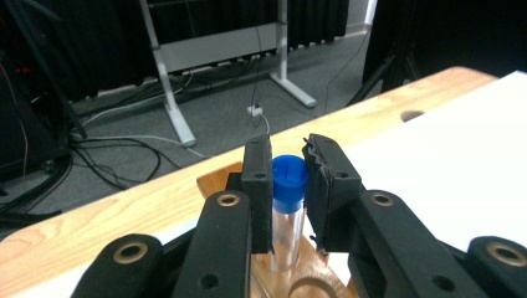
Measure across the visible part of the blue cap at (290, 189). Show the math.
Physical size ≈ 2.1 cm
Edges: (290, 155), (290, 212)
Size in pixels = 212 - 155 = 57 px
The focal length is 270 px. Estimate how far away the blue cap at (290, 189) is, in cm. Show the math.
Distance = focal length × physical size / size in pixels = 270 × 2.1 / 57 = 9.9 cm
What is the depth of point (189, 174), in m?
0.338
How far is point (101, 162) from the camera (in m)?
1.315
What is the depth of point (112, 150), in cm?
137.4
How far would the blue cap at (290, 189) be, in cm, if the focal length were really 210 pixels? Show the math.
Distance = focal length × physical size / size in pixels = 210 × 2.1 / 57 = 7.7 cm
